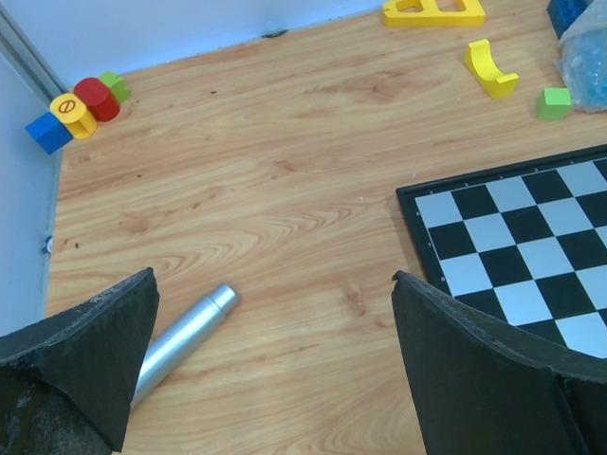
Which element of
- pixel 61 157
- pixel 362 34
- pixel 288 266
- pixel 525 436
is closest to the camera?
pixel 525 436

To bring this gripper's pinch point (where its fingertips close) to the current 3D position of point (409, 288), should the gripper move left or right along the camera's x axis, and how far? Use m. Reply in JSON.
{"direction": "right", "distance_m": 0.044}

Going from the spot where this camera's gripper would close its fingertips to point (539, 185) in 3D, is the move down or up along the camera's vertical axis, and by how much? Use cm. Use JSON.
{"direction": "up", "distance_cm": 6.0}

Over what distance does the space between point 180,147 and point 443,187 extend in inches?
12.49

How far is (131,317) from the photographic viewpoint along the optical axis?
0.388 ft

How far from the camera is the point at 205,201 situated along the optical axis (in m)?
0.471

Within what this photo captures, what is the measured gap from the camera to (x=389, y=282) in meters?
0.402

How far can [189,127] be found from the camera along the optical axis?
1.741ft

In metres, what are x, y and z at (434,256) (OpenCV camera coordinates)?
(0.121, 0.027, 0.388)

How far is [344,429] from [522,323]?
0.173 metres

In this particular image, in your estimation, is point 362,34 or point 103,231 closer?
point 103,231

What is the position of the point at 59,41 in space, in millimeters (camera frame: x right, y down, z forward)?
(-343, -262, 553)

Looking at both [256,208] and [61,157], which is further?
[61,157]

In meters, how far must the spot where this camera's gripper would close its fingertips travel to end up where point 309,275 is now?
0.267

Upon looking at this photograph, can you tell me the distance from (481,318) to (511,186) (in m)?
0.358

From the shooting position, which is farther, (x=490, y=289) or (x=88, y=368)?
(x=490, y=289)

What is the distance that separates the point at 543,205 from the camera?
0.403 metres

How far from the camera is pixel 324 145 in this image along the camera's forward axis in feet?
1.613

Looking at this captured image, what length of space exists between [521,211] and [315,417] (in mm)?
270

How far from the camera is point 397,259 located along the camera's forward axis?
0.413m

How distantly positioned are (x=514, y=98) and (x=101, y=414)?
1.764 feet

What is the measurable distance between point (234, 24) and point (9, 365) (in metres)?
0.622

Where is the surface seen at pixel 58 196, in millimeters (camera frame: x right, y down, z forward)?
(-309, -39, 496)

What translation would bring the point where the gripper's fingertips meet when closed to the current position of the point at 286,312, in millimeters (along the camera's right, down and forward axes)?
(-6, 63, 248)

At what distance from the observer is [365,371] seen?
36.4cm

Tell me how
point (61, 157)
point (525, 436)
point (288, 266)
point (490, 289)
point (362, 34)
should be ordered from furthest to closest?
point (362, 34)
point (61, 157)
point (288, 266)
point (490, 289)
point (525, 436)

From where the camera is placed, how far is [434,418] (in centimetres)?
11.1
